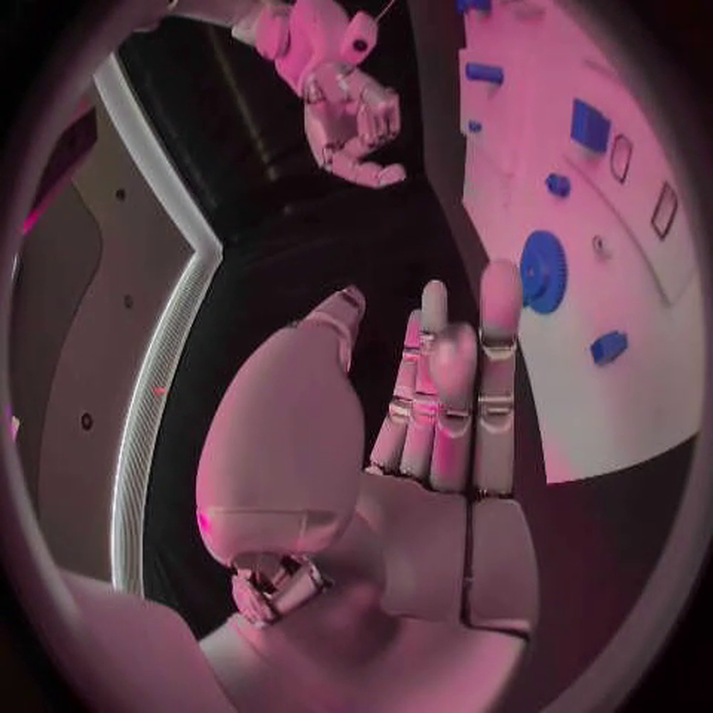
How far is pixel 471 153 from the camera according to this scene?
0.760ft

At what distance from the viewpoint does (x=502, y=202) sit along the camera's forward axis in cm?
18.4

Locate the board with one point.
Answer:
(624, 403)

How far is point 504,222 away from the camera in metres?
0.191

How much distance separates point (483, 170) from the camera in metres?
0.210

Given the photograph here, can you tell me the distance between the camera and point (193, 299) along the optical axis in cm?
106.5

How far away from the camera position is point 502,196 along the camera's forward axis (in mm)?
180

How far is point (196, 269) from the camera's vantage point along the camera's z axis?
1129mm
